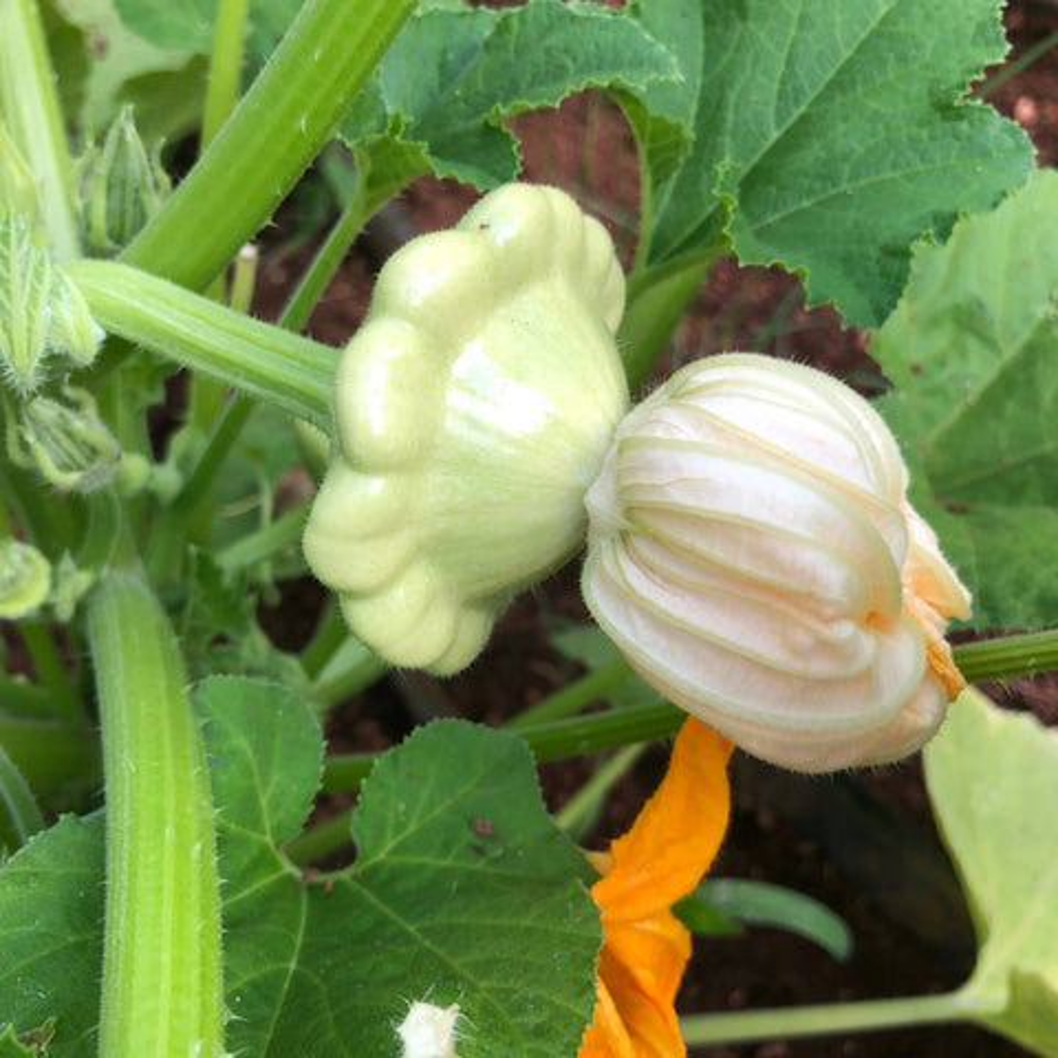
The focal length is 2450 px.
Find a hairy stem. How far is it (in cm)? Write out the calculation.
Position in the image: (210, 338)
Edge pixels: (69, 272), (329, 393)
Apparent span = √((329 - 69)² + (393 - 272)²) = 287 px
Actual span ≈ 4.0 cm
Distance from the camera = focal length · actual span / apparent span = 2450 · 4.0 / 287 = 34.1 cm
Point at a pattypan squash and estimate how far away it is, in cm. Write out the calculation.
Position in the image: (468, 424)
Edge pixels: (389, 657), (552, 190)
Apparent span = √((552 - 389)² + (657 - 190)²) = 495 px
Actual span ≈ 6.8 cm
Distance from the camera = focal length · actual span / apparent span = 2450 · 6.8 / 495 = 33.7 cm
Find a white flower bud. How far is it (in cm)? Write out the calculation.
Position in the image: (774, 565)
Edge pixels: (660, 389), (893, 754)
Apparent span = √((893 - 660)² + (754 - 389)²) = 433 px
Actual span ≈ 5.8 cm
Distance from the camera = focal length · actual span / apparent span = 2450 · 5.8 / 433 = 32.8 cm
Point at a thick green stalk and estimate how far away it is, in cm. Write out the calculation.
Position in the image: (545, 741)
Edge pixels: (325, 776), (686, 715)
Apparent span = √((686 - 325)² + (776 - 715)²) = 366 px
Actual span ≈ 6.3 cm
Distance from the camera = focal length · actual span / apparent span = 2450 · 6.3 / 366 = 42.2 cm
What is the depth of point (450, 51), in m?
0.411
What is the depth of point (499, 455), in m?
0.337
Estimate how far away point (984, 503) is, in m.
0.444
